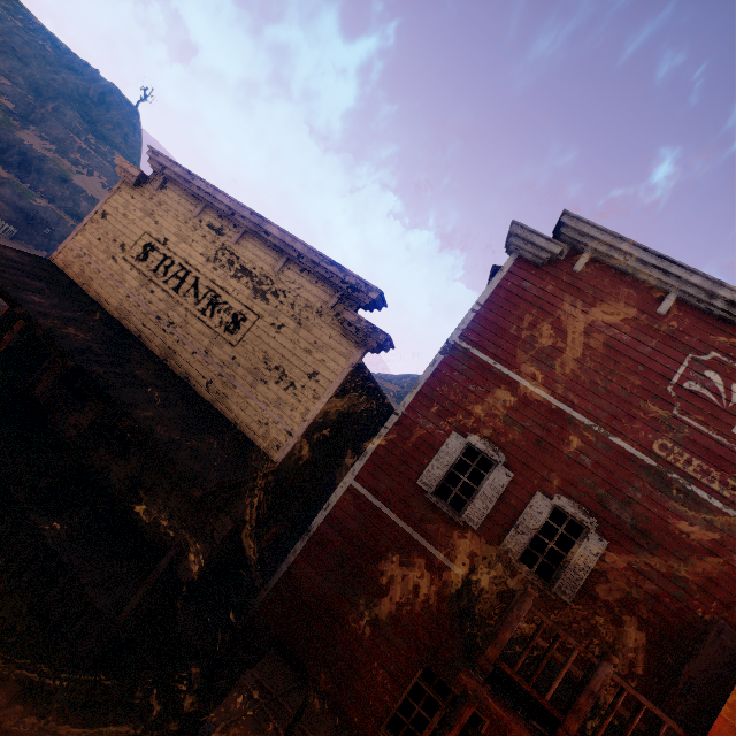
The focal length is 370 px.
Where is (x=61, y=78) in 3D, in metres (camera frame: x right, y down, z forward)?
(-38.54, -36.37, 46.28)

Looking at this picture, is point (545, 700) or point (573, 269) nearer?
point (545, 700)

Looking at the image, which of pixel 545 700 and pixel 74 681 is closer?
pixel 545 700

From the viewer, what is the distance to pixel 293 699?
6293mm

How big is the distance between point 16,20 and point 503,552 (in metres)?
76.3

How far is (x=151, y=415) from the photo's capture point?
23.7 feet

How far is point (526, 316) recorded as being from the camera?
841 centimetres

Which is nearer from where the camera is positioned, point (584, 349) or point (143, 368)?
point (584, 349)

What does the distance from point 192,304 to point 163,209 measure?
350cm

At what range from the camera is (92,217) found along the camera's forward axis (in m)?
11.6

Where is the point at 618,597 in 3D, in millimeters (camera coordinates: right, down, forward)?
(4601, 4220, 6770)

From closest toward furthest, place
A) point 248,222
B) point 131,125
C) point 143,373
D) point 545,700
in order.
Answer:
point 545,700, point 143,373, point 248,222, point 131,125

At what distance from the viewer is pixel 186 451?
688 centimetres

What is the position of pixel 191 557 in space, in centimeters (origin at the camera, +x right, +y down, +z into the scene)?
(-396, 425, 827)

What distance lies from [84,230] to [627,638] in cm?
1705

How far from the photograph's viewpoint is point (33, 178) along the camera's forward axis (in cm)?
3394

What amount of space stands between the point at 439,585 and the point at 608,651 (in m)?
3.67

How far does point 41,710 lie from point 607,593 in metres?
9.38

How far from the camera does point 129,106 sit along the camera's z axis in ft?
176

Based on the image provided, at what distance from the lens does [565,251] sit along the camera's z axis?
862cm

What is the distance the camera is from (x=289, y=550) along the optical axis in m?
15.2

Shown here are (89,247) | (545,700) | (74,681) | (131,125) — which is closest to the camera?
(545,700)

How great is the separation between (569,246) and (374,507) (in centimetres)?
748
